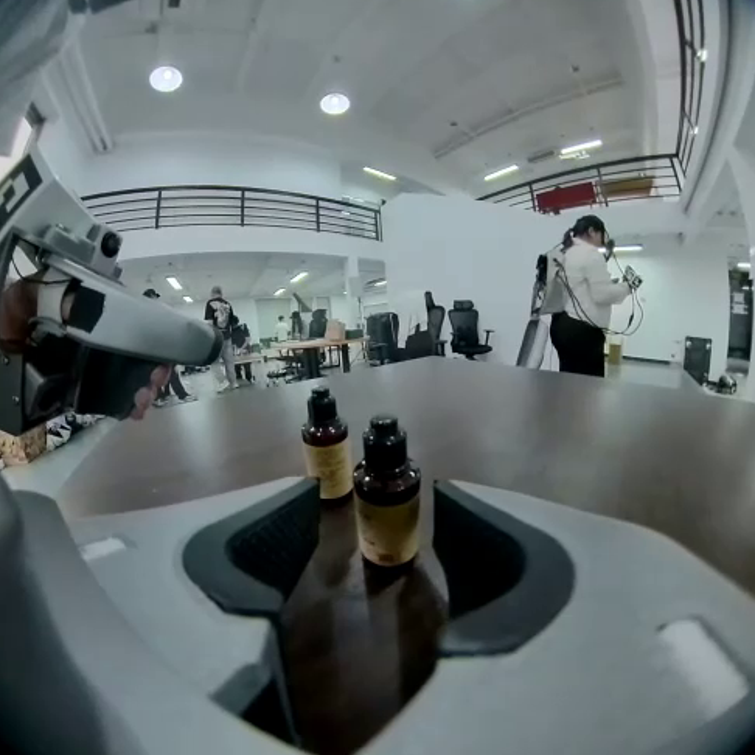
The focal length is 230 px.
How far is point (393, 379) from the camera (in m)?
0.469
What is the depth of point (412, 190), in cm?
589.9
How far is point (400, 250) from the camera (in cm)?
437.5
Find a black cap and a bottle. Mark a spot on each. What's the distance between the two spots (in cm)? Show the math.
Black cap: at (322, 410), depth ≈ 14.0 cm
Bottle: at (384, 479), depth ≈ 9.3 cm
Offset in the image plane ≈ 4.2 cm
Depth offset = 14.0 - 9.3 = 4.7 cm
Straight-line distance = sqrt(offset in the image plane^2 + depth offset^2) = sqrt(4.2^2 + 4.7^2) = 6.3 cm
